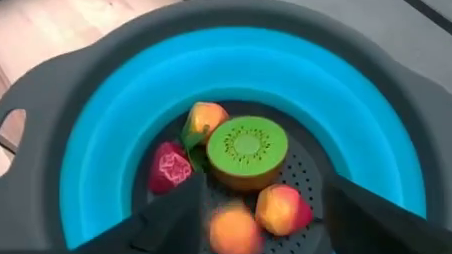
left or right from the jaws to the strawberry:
Left
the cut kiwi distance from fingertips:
91 millimetres
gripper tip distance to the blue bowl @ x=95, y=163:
108 millimetres
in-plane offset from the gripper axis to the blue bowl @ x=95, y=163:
Left by 86 millimetres, down by 22 millimetres
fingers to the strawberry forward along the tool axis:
82 millimetres
